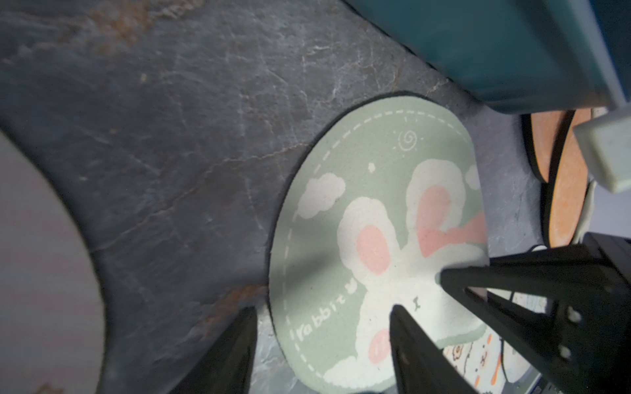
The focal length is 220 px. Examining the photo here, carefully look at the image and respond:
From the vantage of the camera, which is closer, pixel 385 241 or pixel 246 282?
pixel 246 282

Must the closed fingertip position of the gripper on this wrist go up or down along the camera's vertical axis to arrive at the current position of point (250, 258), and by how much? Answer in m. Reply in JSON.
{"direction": "up", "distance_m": 0.024}

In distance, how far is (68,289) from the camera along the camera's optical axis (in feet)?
0.223

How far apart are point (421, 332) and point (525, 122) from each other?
270mm

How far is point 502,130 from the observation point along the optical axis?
210 mm

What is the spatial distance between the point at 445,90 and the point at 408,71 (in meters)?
0.041

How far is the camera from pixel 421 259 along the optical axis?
0.150 m

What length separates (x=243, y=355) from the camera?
0.251 ft

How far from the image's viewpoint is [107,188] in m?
0.071

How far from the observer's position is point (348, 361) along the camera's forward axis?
12.9 cm

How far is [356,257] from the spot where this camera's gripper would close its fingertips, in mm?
39

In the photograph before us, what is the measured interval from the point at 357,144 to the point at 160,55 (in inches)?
3.45

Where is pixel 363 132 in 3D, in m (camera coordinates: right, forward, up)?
(0.025, 0.119, 0.031)

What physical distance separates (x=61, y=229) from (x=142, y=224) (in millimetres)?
19

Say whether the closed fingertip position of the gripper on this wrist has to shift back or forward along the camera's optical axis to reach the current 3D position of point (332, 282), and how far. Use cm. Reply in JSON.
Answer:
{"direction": "forward", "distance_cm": 2.1}

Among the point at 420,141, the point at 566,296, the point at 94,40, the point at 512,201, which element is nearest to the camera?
the point at 94,40

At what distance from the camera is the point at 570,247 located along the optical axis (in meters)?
0.116

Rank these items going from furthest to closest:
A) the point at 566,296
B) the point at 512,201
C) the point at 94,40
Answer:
1. the point at 512,201
2. the point at 566,296
3. the point at 94,40

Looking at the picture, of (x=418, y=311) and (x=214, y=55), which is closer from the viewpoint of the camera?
(x=214, y=55)

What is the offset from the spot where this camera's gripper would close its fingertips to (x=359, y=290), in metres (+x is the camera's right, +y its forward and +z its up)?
(0.024, 0.031, -0.001)

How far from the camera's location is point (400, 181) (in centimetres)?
13.5

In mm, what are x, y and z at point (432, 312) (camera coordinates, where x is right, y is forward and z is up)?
(83, 160, -80)

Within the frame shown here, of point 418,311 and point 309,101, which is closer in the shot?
point 309,101

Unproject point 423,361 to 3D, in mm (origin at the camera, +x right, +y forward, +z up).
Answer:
(31, 65, -46)

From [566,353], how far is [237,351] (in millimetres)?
149

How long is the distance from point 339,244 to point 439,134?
10.1 centimetres

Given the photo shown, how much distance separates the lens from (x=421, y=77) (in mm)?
142
